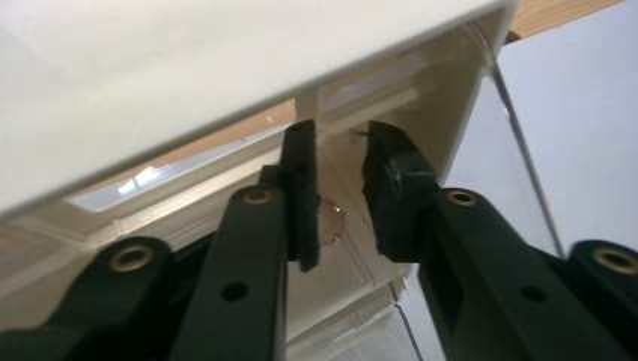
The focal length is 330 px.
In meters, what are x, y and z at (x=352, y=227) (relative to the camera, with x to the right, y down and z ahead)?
(0.016, 0.023, 0.159)

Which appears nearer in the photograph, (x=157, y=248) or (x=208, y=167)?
(x=157, y=248)

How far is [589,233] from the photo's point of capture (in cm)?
29.6

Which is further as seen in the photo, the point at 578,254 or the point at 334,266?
the point at 334,266

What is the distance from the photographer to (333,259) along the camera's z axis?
156 millimetres

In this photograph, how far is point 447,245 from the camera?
72 millimetres

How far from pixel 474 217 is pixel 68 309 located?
0.081 m

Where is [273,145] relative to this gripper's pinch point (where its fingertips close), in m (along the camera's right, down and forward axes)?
(-0.030, -0.015, 0.072)

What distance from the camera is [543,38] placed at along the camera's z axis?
0.390 meters

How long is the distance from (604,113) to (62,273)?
1.584 ft

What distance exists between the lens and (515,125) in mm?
341

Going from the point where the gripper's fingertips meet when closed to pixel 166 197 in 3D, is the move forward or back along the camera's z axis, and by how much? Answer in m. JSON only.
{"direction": "forward", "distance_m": 0.058}

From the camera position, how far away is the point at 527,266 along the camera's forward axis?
6.0 cm

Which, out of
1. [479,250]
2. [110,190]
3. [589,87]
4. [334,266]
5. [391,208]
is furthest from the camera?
[589,87]

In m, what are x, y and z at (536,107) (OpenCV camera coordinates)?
(0.235, -0.079, 0.350)

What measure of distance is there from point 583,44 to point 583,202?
0.689 ft

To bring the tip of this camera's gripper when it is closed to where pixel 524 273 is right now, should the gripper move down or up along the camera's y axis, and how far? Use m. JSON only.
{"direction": "down", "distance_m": 0.021}

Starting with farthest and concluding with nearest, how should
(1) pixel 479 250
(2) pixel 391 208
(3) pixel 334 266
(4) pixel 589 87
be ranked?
1. (4) pixel 589 87
2. (3) pixel 334 266
3. (2) pixel 391 208
4. (1) pixel 479 250

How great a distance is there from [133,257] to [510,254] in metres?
0.076

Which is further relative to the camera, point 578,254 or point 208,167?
point 208,167

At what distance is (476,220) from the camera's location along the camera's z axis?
0.242ft

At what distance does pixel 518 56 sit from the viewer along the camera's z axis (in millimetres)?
378

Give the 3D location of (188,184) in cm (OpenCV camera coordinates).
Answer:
(-6.7, 0.2, 16.8)

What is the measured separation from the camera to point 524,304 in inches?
2.07

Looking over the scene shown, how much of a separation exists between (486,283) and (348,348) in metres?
0.230

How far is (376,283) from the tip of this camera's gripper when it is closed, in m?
0.076

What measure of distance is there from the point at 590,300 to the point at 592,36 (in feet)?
1.556
